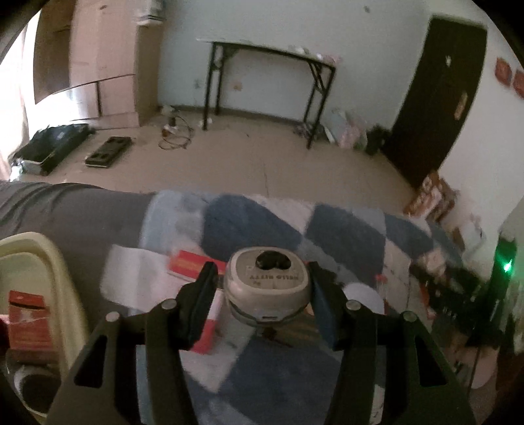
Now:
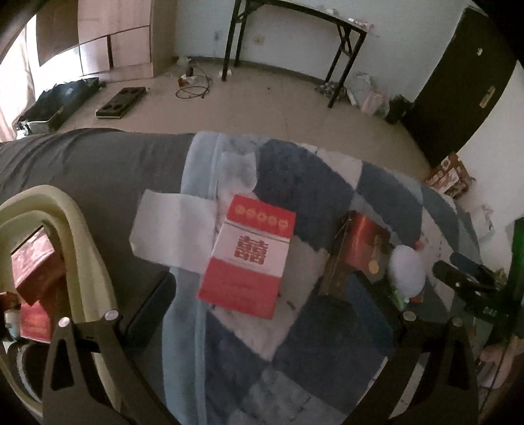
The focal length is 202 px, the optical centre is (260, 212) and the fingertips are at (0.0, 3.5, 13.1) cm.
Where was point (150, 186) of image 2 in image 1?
[116, 241]
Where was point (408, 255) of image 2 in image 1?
[362, 291]
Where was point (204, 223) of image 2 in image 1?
[157, 274]
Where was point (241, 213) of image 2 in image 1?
[186, 266]
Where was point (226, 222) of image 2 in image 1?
[173, 274]
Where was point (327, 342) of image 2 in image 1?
[273, 378]
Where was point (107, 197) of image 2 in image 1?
[84, 248]
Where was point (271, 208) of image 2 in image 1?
[213, 261]
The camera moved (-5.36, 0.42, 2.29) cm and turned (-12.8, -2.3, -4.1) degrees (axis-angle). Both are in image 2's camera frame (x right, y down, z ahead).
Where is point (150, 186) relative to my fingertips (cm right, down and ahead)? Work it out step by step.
Match in image 1: (116, 241)
Lens distortion: too large to triangulate
Depth by eye: about 18.9 cm
Right of the camera: about -11.5 cm
Down from the camera: about -2.7 cm
Offset = (right, down, depth) - fingertips = (-11.5, -2.7, 18.9) - (0.0, 3.5, 13.1) = (-11.5, -6.2, 5.8) cm
Between the fingers? no
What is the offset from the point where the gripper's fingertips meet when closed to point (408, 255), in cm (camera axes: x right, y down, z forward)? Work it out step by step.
Match in image 1: (362, 291)
Lens distortion: too large to triangulate
Depth by eye: about 17.8 cm
Right of the camera: about 16.7 cm
Down from the camera: about 4.8 cm
Offset = (right, down, depth) - fingertips = (16.7, 4.8, 17.8) - (0.0, 3.5, 13.1) = (16.7, 1.3, 4.7) cm
Between the fingers? no
